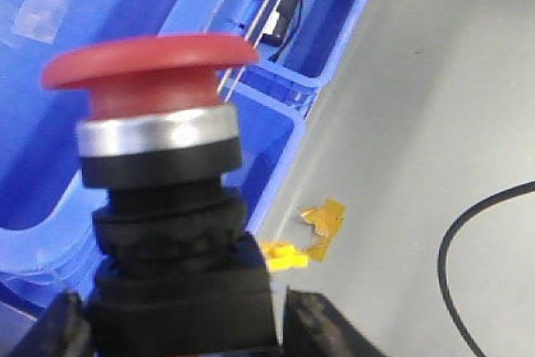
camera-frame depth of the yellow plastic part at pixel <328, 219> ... 1.09 meters
